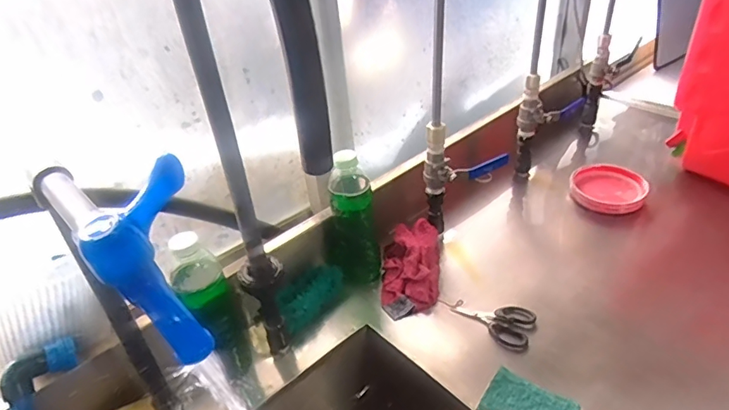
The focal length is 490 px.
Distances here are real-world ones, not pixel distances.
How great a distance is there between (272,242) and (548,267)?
43.5 cm

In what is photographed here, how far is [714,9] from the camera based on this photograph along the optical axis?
29.27 inches

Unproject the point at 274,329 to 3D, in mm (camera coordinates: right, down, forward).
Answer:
(-115, 159, 633)

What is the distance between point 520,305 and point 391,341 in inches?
7.17

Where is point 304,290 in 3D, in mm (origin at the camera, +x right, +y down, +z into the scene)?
(-85, 121, 698)

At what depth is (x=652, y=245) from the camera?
0.78 meters

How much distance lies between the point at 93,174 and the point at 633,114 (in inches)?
42.76

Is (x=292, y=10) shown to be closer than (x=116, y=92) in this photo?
Yes

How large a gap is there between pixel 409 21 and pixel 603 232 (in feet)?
1.54

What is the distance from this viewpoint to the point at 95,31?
55.1 cm

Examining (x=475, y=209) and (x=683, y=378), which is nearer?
(x=683, y=378)

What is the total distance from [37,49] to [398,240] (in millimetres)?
512

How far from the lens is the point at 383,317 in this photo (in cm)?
68.8

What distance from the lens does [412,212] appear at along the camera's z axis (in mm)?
869

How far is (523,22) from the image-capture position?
953 millimetres

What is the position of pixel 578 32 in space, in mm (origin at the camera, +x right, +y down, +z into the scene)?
(456, -368, 1056)

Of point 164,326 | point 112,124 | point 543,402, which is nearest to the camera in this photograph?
point 164,326

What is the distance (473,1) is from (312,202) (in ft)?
1.54

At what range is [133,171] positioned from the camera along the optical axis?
63.8 centimetres

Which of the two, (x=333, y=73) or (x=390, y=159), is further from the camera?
(x=390, y=159)

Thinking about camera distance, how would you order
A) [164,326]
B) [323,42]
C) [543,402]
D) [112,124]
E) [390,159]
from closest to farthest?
1. [164,326]
2. [543,402]
3. [112,124]
4. [323,42]
5. [390,159]

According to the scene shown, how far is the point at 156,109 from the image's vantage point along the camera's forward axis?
2.075 ft

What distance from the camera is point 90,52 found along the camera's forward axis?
55.6 cm
